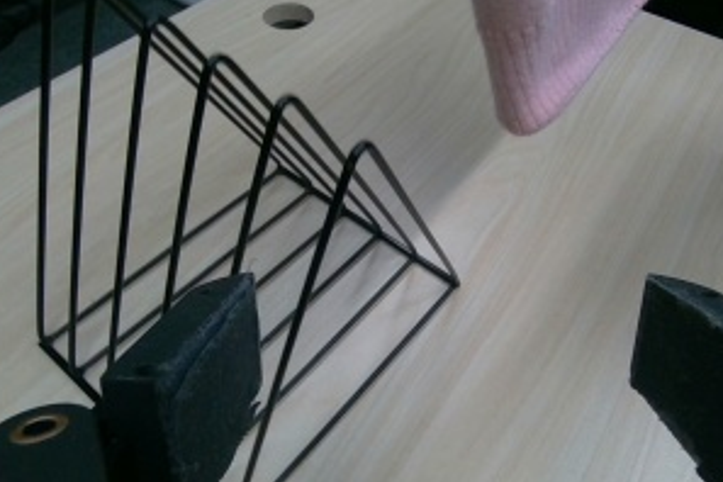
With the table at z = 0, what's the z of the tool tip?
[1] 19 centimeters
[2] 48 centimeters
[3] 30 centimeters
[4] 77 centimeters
1
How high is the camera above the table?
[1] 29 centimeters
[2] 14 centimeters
1
